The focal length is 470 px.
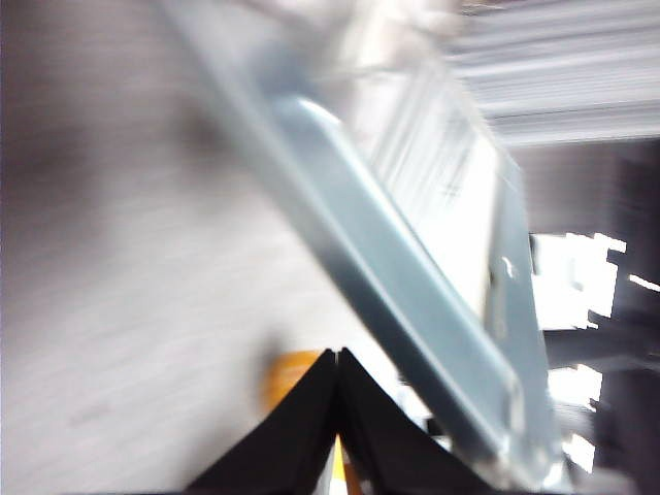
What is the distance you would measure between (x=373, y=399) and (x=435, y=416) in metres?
0.081

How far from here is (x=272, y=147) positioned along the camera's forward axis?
0.597 ft

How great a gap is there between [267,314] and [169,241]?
9.0 centimetres

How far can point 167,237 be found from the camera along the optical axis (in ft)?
0.588

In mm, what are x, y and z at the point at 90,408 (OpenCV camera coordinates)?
(-77, 50, 147)

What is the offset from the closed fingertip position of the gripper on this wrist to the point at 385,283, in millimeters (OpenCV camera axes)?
(16, -17, 40)

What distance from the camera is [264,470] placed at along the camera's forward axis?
72 mm

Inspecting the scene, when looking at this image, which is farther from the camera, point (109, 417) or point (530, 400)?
point (530, 400)

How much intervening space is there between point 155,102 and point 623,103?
99.7cm

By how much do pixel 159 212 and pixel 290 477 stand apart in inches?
5.06

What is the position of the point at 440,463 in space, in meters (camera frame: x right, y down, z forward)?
(0.015, 0.032, 0.070)

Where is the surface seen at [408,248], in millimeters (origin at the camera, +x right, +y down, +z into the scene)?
(28, 0, 187)

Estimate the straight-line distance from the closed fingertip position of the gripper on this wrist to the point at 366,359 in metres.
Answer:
0.334

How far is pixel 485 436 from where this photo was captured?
15.8cm

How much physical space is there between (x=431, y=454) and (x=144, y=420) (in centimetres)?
13.2

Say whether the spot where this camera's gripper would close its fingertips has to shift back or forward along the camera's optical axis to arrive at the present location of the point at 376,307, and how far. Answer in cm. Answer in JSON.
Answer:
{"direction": "forward", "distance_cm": 3.8}

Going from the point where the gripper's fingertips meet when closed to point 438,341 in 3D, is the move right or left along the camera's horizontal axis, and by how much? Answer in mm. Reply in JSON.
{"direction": "right", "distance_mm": 35}

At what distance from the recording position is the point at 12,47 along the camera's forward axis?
120 millimetres

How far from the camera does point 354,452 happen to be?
90mm

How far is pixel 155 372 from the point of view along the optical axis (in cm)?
17.4

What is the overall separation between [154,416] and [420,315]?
0.105 m

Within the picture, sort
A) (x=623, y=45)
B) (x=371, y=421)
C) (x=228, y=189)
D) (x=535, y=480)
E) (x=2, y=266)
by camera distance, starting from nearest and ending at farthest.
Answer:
1. (x=371, y=421)
2. (x=2, y=266)
3. (x=535, y=480)
4. (x=228, y=189)
5. (x=623, y=45)

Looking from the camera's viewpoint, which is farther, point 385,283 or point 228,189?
point 228,189

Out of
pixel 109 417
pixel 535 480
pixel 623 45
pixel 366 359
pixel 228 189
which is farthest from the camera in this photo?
pixel 623 45

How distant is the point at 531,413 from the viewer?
0.702ft

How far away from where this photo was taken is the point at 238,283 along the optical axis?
0.229 m

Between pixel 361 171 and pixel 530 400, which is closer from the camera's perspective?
pixel 361 171
